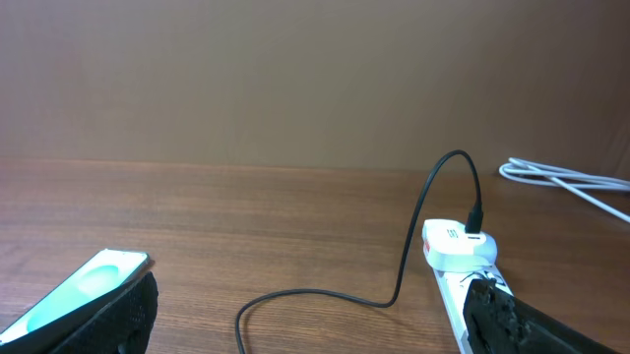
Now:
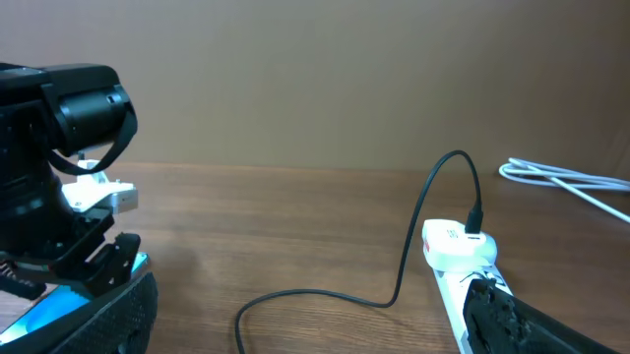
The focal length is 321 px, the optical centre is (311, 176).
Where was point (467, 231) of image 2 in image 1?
[467, 231]
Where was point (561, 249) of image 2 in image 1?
[561, 249]
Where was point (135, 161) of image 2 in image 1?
[134, 161]
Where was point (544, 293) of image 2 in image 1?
[545, 293]
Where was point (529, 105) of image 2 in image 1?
[529, 105]
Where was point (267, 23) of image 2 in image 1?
[267, 22]
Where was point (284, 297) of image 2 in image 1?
[284, 297]
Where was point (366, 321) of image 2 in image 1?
[366, 320]
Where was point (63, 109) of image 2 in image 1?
moved
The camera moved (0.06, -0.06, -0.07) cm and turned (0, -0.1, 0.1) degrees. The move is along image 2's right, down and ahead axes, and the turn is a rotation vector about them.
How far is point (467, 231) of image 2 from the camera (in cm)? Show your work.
Match in image 1: (467, 231)
Lens distortion: small
Corrected for the turn = (467, 231) rotated by (0, 0.1, -0.1) degrees = (468, 231)
Parallax in x = 468 - 467 = 1 px, too small to triangulate
Depth by eye ≈ 34.2 cm
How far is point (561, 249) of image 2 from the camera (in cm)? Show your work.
Match in image 1: (561, 249)
Lens distortion: small
Corrected for the turn = (561, 249) rotated by (0, 0.1, -0.1) degrees = (562, 249)
Parallax in x = 562 - 561 = 1 px, too small to triangulate
Depth by eye ≈ 41.3 cm
